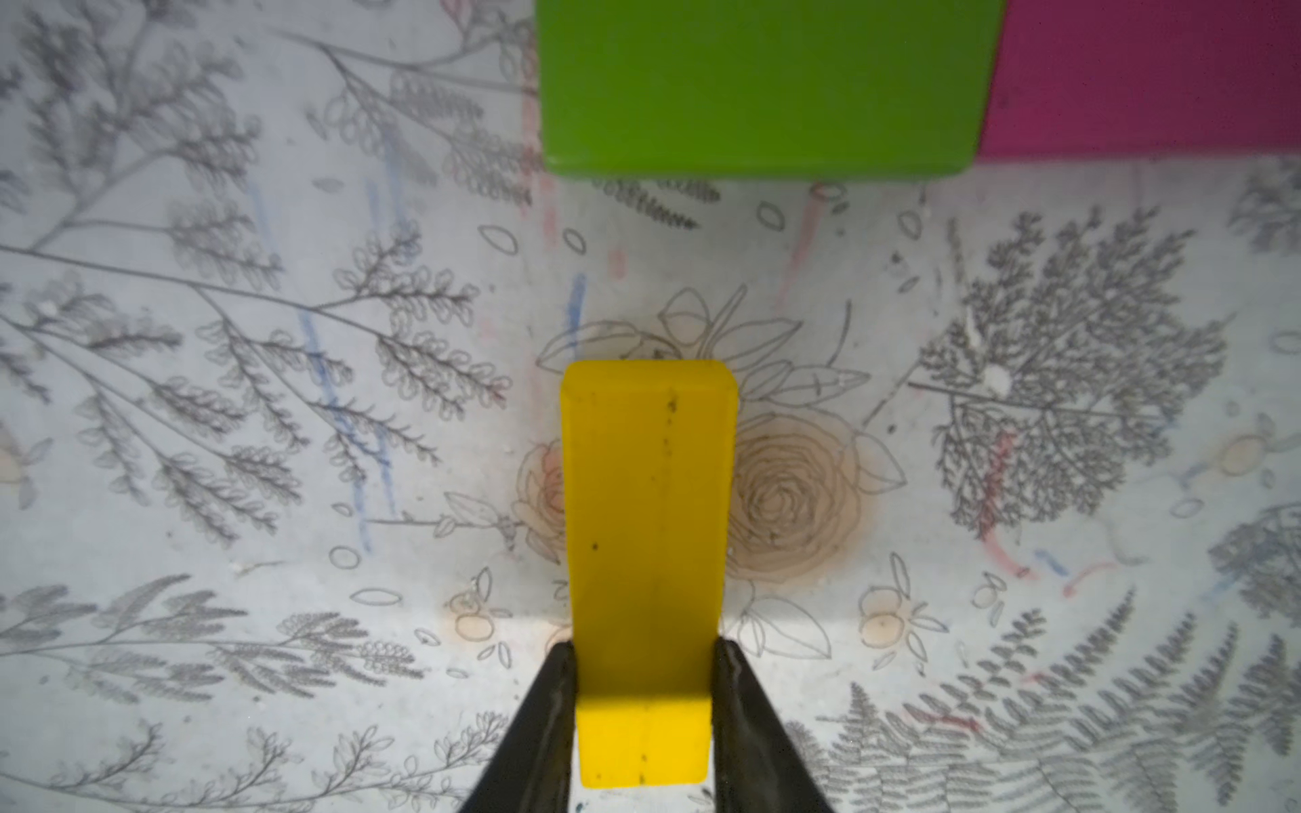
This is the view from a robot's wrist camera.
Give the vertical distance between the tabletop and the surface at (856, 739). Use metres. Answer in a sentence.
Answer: It's 0.000m up.
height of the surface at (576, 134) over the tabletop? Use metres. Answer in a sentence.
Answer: Its height is 0.015m.
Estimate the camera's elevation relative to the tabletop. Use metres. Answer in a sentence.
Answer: The camera is at 0.086m.
